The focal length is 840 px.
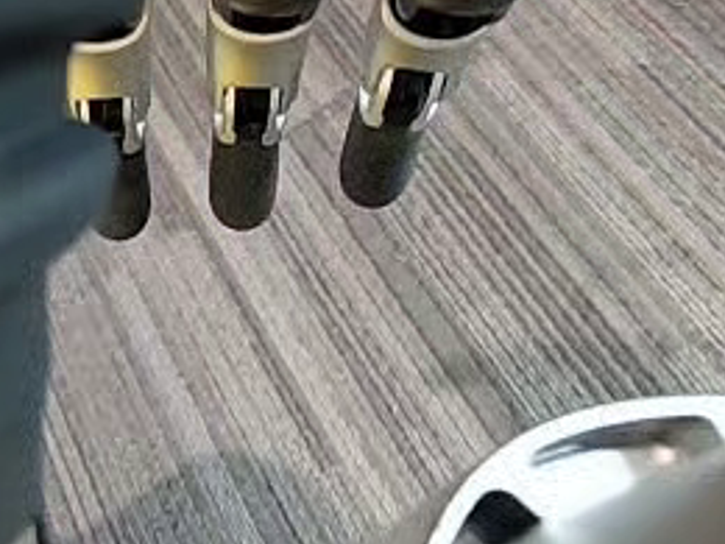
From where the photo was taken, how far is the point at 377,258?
0.63 meters

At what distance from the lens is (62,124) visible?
5.6cm

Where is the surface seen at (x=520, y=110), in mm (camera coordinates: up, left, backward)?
(113, -105, -633)

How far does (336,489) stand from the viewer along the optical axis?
580 mm

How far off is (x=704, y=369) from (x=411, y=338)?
17.1 cm

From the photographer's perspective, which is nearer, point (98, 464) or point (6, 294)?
point (6, 294)

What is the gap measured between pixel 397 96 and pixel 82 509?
21.96 inches

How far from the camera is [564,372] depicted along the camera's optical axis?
1.866ft

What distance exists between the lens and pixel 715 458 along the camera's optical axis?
8.7 centimetres

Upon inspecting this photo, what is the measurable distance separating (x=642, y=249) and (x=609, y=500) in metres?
0.51

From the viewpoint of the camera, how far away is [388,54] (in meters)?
0.15

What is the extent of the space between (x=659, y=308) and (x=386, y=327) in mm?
167

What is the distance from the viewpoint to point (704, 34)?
617 millimetres

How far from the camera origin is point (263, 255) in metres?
0.65

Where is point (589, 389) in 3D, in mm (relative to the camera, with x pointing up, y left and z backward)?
(-73, -135, -561)

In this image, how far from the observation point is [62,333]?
2.220ft

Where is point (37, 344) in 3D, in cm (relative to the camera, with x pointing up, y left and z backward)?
(-0.5, 2.4, -5.9)

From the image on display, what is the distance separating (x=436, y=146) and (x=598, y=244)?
13.2 cm

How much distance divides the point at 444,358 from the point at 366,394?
5.8 centimetres
